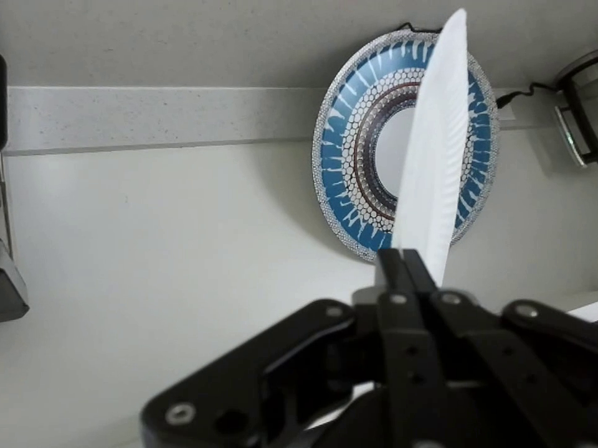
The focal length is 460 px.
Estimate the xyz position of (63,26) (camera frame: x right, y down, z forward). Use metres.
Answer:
(-0.297, -0.249, 0.585)

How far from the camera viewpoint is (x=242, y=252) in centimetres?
77.1

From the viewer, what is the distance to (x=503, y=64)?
3.171 feet

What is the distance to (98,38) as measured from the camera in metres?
0.622

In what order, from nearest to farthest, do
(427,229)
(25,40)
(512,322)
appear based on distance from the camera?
(512,322) → (427,229) → (25,40)

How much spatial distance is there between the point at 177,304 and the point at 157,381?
0.114 metres

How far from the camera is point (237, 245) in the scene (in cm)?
77.0

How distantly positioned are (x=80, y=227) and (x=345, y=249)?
44.2cm

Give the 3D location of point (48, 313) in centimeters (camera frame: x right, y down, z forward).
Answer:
(-34.7, 12.5, 64.4)

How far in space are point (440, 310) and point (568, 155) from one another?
3.947 feet

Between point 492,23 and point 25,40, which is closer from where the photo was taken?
point 25,40

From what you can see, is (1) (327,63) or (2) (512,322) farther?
(1) (327,63)

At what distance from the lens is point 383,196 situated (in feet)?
2.659

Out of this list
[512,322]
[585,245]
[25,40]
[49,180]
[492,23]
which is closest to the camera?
[512,322]

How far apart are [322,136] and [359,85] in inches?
4.32

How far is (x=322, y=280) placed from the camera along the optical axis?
2.669ft

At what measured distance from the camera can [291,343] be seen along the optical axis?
10.5cm

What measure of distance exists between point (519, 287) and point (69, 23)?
0.948 metres

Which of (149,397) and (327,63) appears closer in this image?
(149,397)

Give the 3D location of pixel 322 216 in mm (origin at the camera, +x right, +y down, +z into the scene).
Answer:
(43, -13, 838)

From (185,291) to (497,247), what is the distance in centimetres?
66.3

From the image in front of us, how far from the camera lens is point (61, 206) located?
0.681m

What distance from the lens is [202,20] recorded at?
2.074 feet
